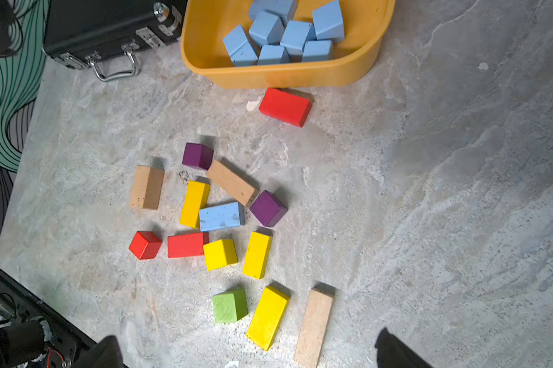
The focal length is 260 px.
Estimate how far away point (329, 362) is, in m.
0.280
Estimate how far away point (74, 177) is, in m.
0.494
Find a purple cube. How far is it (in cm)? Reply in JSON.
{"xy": [265, 208], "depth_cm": 30.1}
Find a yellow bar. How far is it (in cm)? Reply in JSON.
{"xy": [196, 197], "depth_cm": 36.2}
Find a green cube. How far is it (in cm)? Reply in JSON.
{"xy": [229, 301], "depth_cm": 30.7}
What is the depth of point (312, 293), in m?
0.282
